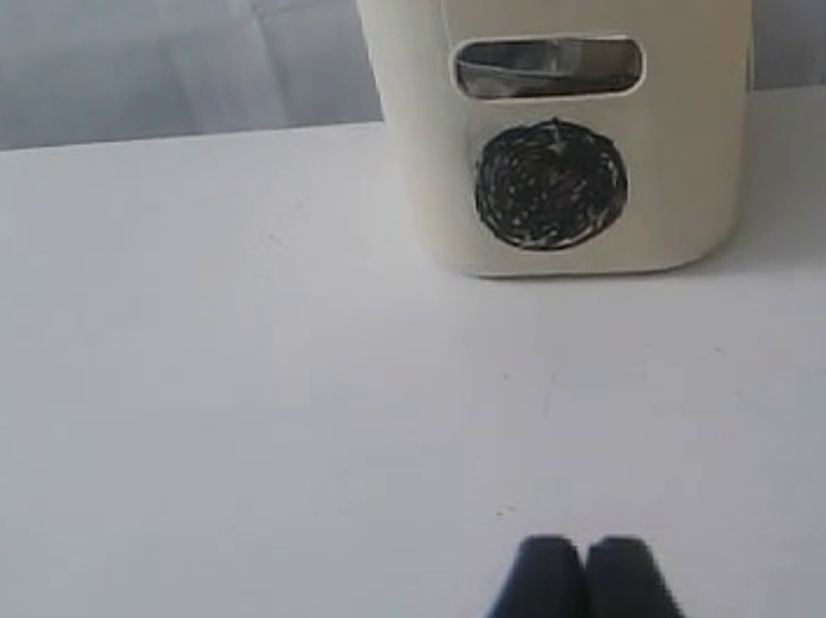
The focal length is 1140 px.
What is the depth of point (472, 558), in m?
0.374
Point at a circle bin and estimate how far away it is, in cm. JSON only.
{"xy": [563, 108], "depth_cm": 47.3}
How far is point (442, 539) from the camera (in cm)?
38.3
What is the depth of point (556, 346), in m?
0.483
